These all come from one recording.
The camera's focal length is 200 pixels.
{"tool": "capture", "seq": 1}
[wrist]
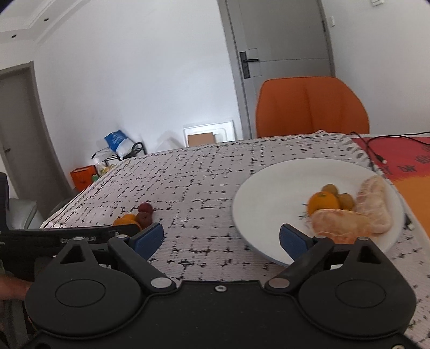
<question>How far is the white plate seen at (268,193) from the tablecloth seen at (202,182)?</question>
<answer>Looks like 0.135 m.</answer>
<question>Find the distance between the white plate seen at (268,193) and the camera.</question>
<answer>Depth: 0.268 m.</answer>
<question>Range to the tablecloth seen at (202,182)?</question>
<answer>Somewhere near 0.359 m.</answer>
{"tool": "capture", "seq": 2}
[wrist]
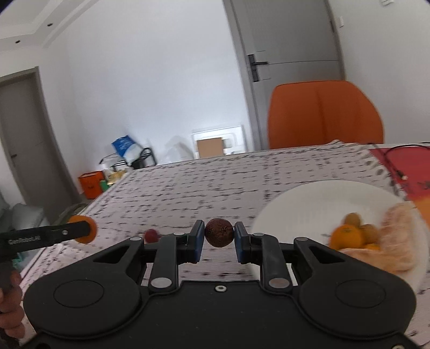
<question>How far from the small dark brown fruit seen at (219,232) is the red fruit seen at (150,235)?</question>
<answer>approx 0.181 m</answer>
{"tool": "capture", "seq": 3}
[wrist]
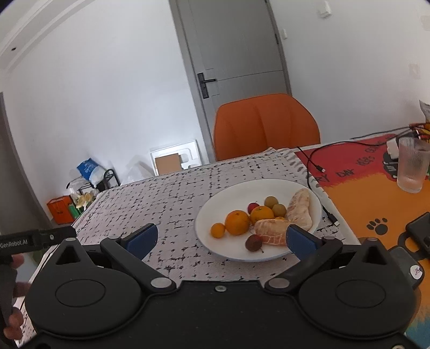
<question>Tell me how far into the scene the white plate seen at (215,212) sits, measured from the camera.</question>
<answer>Roughly 0.365 m.</answer>
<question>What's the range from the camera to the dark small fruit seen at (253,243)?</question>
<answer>Looks like 0.275 m.</answer>
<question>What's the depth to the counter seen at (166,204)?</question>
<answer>The camera is 0.468 m from the counter seen at (166,204).</answer>
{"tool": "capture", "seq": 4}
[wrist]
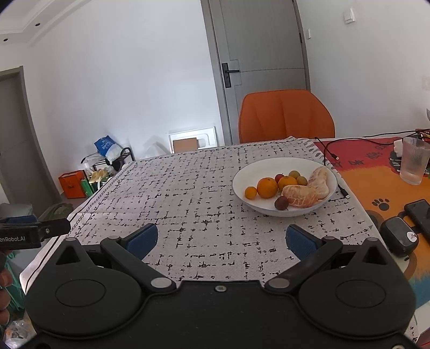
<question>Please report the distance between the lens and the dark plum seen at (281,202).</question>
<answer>Somewhere near 0.338 m.</answer>
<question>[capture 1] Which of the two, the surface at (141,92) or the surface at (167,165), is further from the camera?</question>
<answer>The surface at (141,92) is deeper.</answer>
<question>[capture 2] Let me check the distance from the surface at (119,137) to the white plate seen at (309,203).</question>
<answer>My estimate is 2.193 m.</answer>
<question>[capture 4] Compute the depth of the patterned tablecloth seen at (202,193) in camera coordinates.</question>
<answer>The depth is 0.450 m.</answer>
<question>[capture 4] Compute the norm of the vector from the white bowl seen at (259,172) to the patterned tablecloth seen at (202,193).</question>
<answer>About 0.137 m apart.</answer>
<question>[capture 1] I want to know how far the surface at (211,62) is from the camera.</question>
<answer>Somewhere near 1.509 m.</answer>
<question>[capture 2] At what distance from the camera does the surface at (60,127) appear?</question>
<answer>Roughly 1.995 m from the viewpoint.</answer>
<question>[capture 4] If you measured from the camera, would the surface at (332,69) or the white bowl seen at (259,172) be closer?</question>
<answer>I'd say the white bowl seen at (259,172).</answer>
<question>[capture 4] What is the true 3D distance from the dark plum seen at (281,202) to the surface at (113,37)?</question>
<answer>Approximately 2.222 m.</answer>
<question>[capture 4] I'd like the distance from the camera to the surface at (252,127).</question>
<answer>About 0.867 m from the camera.</answer>
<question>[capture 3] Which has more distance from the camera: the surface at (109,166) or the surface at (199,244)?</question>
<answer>The surface at (109,166).</answer>
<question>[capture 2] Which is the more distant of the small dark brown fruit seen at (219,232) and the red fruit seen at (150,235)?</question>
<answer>The red fruit is the more distant one.</answer>
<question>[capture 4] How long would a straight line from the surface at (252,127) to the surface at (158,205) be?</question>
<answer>Estimated: 0.590 m.</answer>
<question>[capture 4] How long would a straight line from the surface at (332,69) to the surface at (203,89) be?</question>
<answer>They're about 1.145 m apart.</answer>
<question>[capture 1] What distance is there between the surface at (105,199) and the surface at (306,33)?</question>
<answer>It's about 1.803 m.</answer>
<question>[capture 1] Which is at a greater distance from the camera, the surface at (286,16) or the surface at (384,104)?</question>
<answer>The farther one is the surface at (286,16).</answer>
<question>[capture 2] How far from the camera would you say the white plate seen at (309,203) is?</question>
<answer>About 0.248 m.</answer>
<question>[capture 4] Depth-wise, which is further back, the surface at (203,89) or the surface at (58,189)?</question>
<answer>That's the surface at (58,189).</answer>
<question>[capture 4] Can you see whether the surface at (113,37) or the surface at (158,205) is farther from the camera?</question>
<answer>Farther: the surface at (113,37)</answer>
